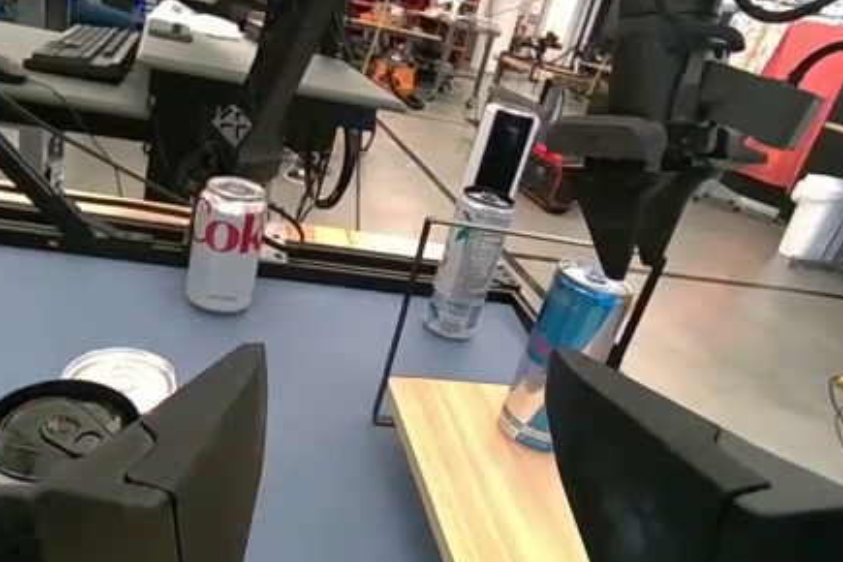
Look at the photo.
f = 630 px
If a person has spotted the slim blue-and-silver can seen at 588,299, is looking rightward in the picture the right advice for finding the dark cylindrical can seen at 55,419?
No.
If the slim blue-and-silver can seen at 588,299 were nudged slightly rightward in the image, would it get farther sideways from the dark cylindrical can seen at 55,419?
Yes.
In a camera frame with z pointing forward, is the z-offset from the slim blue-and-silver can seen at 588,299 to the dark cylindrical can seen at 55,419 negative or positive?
Negative.
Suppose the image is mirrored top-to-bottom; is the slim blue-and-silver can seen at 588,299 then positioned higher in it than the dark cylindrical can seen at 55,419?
No.
